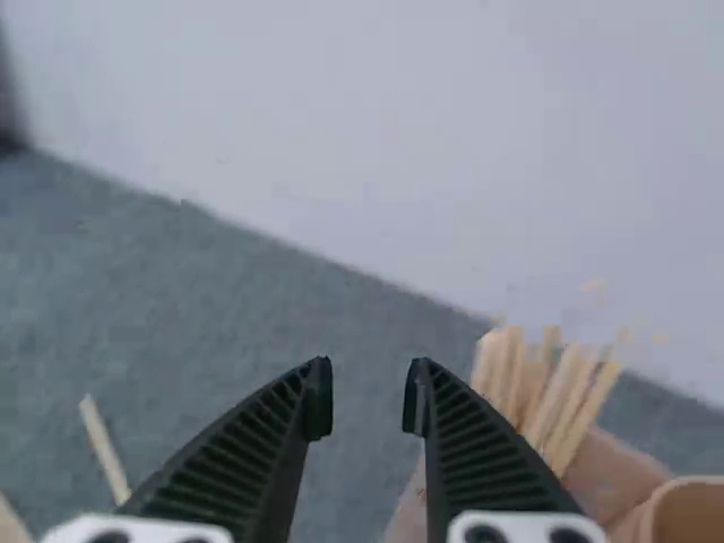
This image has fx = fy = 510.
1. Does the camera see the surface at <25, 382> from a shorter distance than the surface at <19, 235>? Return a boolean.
True
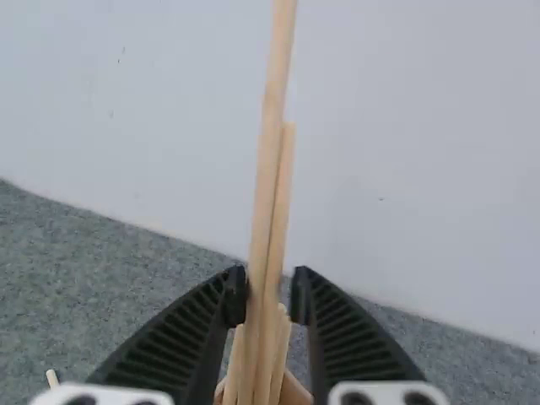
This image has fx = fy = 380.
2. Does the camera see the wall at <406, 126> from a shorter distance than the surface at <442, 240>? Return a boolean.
True
